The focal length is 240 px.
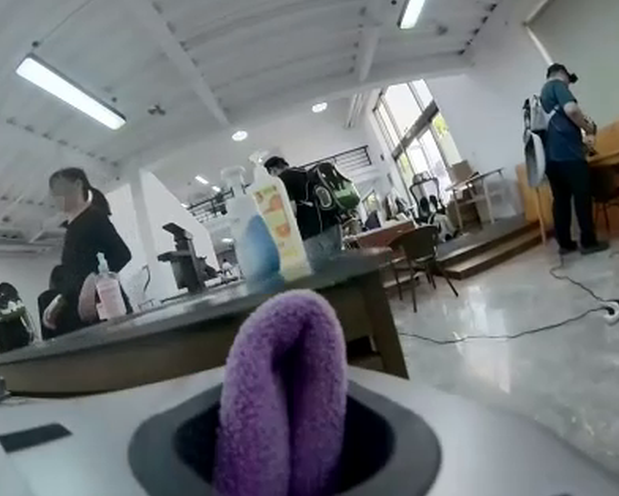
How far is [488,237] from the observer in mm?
2555

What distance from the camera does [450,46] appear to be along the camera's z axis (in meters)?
2.56

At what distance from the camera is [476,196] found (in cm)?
353.8

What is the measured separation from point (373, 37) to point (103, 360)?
307.1cm

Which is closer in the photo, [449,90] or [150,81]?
[150,81]

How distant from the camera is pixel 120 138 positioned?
2.34m

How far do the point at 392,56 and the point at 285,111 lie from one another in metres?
1.65

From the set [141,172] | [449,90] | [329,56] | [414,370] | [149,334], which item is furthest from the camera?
[449,90]

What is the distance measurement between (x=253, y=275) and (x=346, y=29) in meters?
2.93

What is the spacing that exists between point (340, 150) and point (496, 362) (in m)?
4.04

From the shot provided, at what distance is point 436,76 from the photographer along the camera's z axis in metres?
2.88

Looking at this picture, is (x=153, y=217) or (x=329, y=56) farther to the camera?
(x=153, y=217)

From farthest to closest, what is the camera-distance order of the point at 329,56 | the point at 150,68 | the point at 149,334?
1. the point at 329,56
2. the point at 150,68
3. the point at 149,334

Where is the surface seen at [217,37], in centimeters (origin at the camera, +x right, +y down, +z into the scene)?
(-79.8, -191.4, 163.2)

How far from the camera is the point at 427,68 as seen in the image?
2764 millimetres

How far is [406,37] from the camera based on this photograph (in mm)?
2283

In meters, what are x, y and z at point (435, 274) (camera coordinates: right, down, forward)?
(1.483, 0.307, 2.666)

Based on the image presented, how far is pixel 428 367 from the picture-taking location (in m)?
1.15

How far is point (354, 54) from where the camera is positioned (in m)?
2.42

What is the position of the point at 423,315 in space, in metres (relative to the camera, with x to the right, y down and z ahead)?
(0.919, 0.534, 1.797)

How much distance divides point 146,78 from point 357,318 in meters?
2.83

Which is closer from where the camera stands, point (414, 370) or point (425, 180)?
point (414, 370)

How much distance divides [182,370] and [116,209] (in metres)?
4.18
